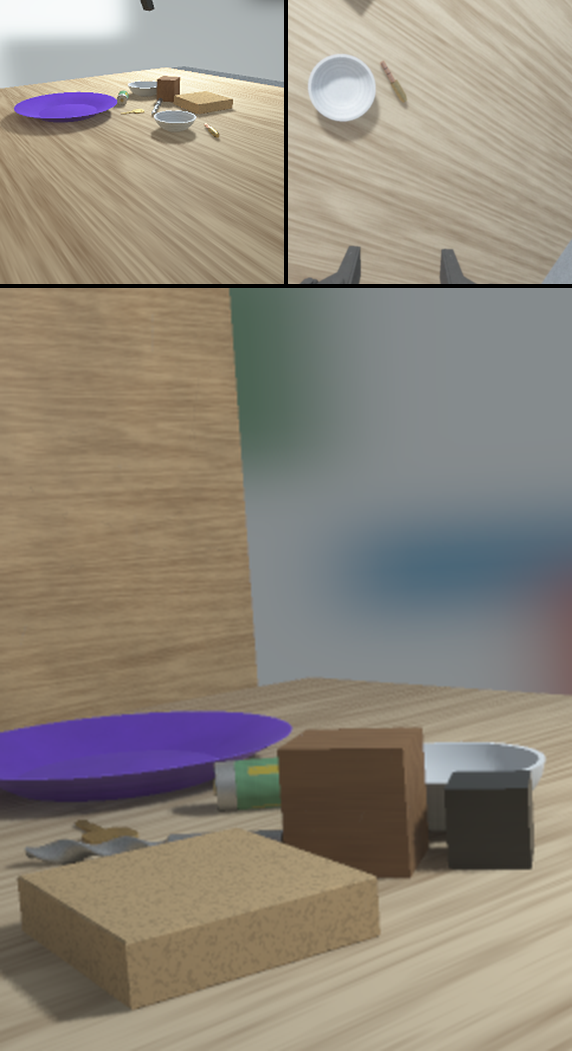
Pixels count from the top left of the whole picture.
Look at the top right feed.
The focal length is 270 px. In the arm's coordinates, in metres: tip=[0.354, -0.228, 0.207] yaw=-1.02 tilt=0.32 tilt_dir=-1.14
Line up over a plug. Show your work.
Plug: pixel (394, 83)
Where the gripper would land: (355, 153)
Offset right in the picture ≈ 0.052 m
Offset up in the picture ≈ 0.096 m
Picture right, in the arm's axes = (cos(yaw), sin(yaw)) = (cos(-1.02), sin(-1.02)) = (0.523, -0.852)
Picture up, in the arm's axes = (-sin(yaw), cos(yaw)) = (0.852, 0.523)
Move = offset right × picture right + offset up × picture up = 0.052 × (0.523, -0.852) + 0.096 × (0.852, 0.523) = (0.109, 0.006) m
Goal = tip + move = (0.354, -0.228) + (0.109, 0.006) = (0.463, -0.222) m
Length of the move = √(0.109² + 0.006²) = 0.109 m
Lined up before moving (within 0.02 m)? 0.109 ≥ 0.02, so no
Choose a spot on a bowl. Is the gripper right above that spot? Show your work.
Bowl: pixel (341, 87)
Where the gripper would land: (355, 153)
Offset right in the picture ≈ -0.015 m
Offset up in the picture ≈ 0.090 m
Picture right, in the arm's axes = (cos(yaw), sin(yaw)) = (cos(-1.02), sin(-1.02)) = (0.523, -0.852)
Picture up, in the arm's axes = (-sin(yaw), cos(yaw)) = (0.852, 0.523)
Move = offset right × picture right + offset up × picture up = -0.015 × (0.523, -0.852) + 0.090 × (0.852, 0.523) = (0.069, 0.060) m
Goal = tip + move = (0.354, -0.228) + (0.069, 0.060) = (0.423, -0.168) m
Length of the move = √(0.069² + 0.060²) = 0.091 m
Lined up (within 0.02 m)? 0.091 ≥ 0.02, so no
